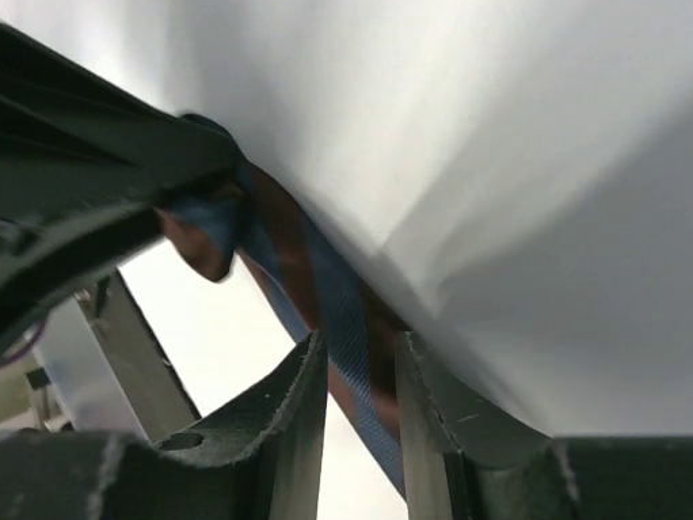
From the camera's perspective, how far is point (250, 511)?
5.4 centimetres

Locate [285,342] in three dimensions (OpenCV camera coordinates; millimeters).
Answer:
(-25, 34, 217)

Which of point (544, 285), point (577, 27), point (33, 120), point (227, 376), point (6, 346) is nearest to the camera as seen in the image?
point (577, 27)

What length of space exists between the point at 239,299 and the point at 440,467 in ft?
0.600

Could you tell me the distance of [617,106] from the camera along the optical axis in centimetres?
9.6

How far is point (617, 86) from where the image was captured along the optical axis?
9.5 centimetres

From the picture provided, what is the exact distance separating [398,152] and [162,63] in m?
0.134

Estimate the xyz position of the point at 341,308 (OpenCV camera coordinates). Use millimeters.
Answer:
(-2, 15, 165)

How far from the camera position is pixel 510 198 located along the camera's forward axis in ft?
0.388

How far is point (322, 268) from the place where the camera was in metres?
0.170

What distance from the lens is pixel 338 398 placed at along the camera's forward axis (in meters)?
0.177

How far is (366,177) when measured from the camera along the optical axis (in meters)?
0.152

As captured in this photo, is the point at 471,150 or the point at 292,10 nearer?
the point at 471,150

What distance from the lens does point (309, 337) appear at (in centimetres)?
13.9

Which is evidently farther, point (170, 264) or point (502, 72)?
point (170, 264)

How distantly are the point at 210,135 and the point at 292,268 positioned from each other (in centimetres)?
5.7

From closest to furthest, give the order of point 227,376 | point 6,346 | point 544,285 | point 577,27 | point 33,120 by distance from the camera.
point 577,27 → point 544,285 → point 33,120 → point 6,346 → point 227,376

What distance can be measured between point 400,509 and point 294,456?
0.125 meters

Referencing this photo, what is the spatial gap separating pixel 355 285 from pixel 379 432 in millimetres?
46

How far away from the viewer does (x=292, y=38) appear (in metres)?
0.158

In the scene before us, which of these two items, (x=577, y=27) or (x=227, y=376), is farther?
(x=227, y=376)

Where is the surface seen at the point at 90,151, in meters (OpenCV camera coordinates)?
(-0.076, -0.032, 0.160)

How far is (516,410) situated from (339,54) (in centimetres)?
10.6
